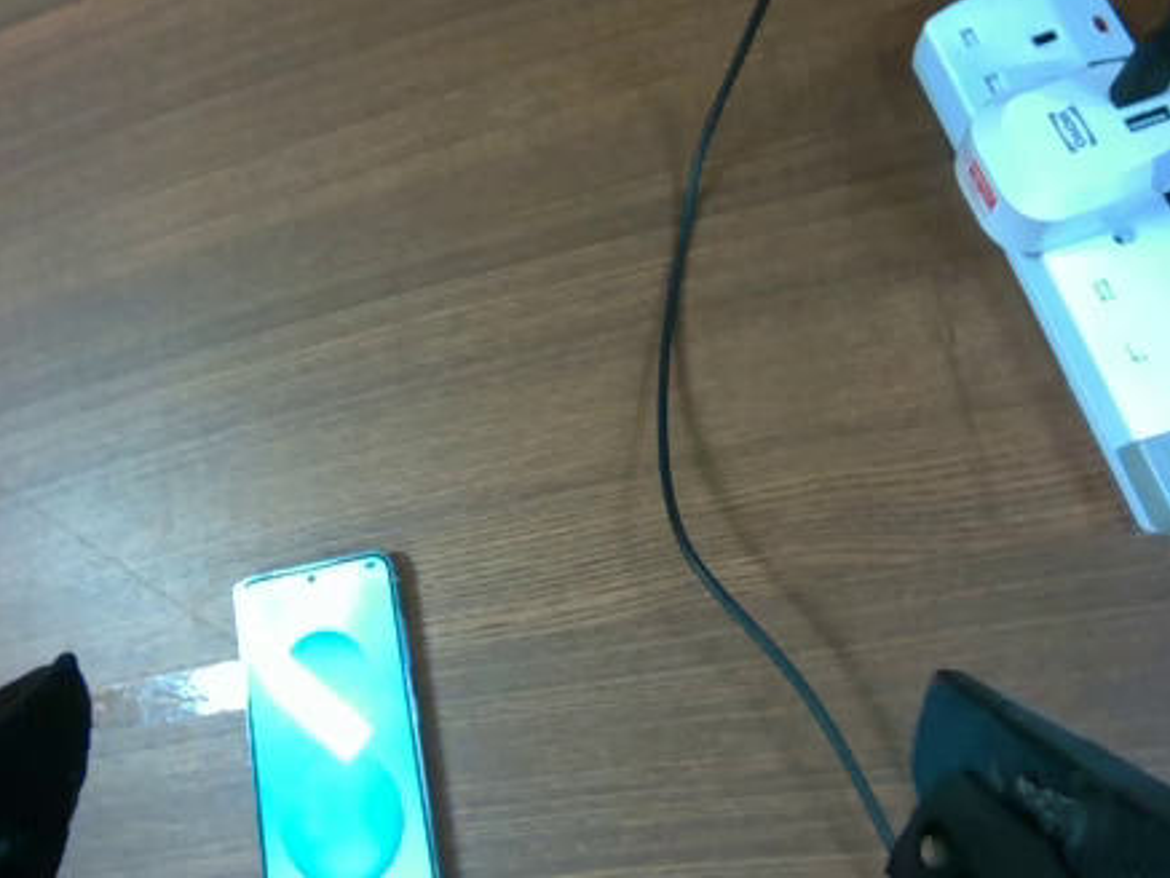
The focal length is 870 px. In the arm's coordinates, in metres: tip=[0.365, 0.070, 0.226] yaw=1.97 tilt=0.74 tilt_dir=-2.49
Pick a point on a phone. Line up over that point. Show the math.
Phone: at (333, 708)
Where the gripper would land: (646, 667)
Offset right in the image ≈ -0.120 m
Offset up in the image ≈ -0.017 m
Image right, in the arm's axes = (cos(yaw), sin(yaw)) = (cos(1.97), sin(1.97)) = (-0.389, 0.921)
Image up, in the arm's axes = (-sin(yaw), cos(yaw)) = (-0.921, -0.389)
Move = offset right × image right + offset up × image up = -0.120 × (-0.389, 0.921) + (-0.017) × (-0.921, -0.389) = (0.062, -0.104) m
Target = tip + move = (0.365, 0.070) + (0.062, -0.104) = (0.427, -0.034) m
Distance to move = √(0.062² + (-0.104)²) = 0.121 m
Lined up before moving (within 0.02 m)? 0.121 ≥ 0.02, so no
